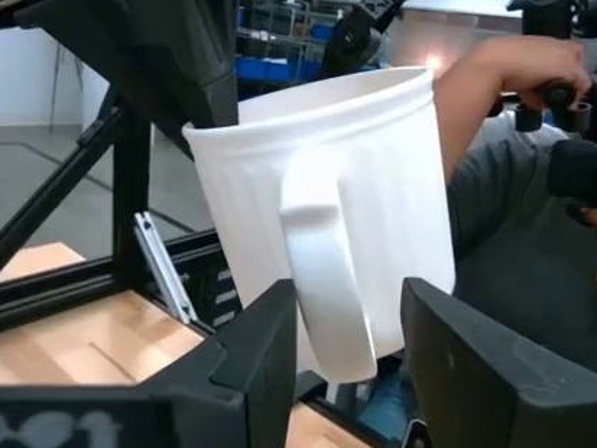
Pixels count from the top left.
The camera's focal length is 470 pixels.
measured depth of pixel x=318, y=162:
0.128 m.
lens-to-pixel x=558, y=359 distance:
0.066 m.
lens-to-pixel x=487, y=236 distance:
0.574 m.
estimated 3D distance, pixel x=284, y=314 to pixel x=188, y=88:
0.100 m.
